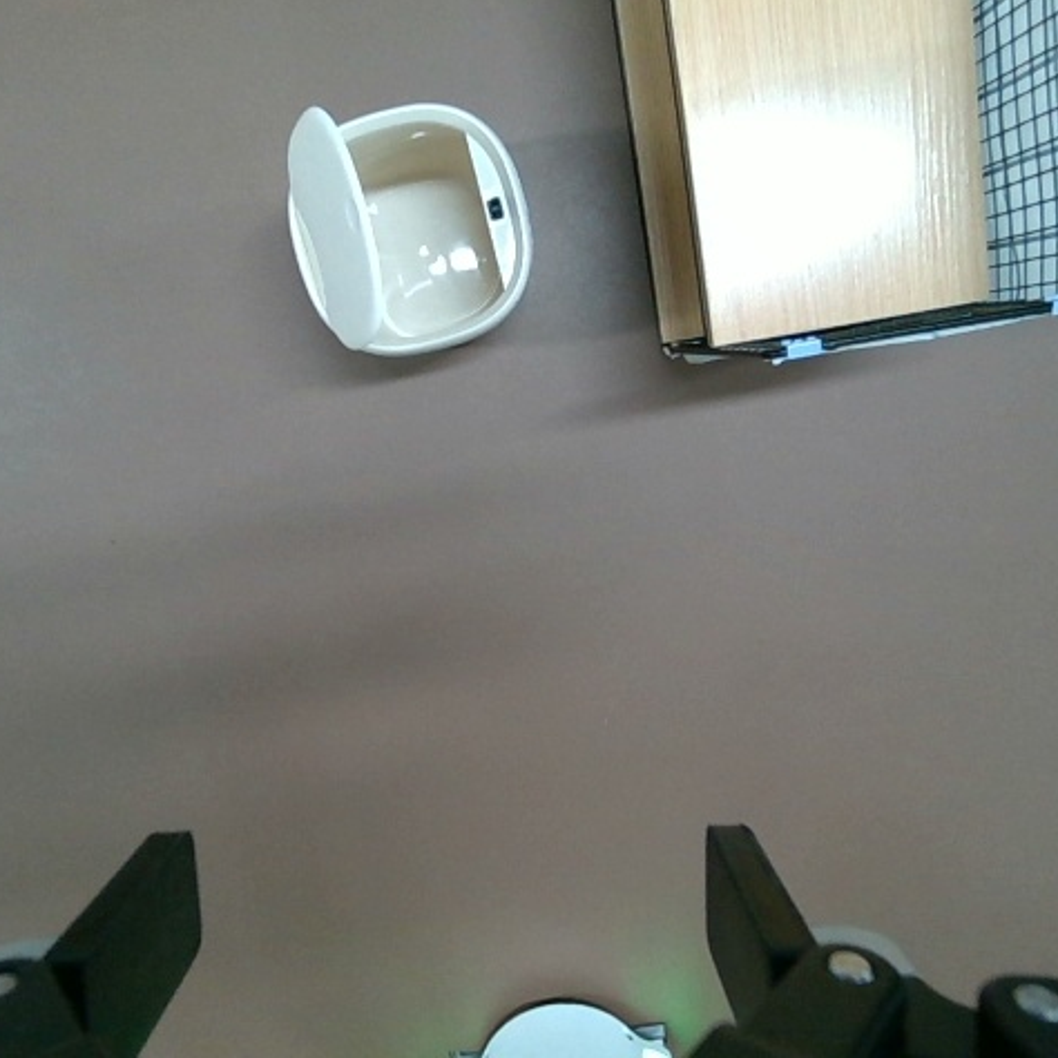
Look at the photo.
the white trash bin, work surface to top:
19.5 cm.
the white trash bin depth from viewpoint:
60.2 cm.
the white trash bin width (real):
13.4 cm.
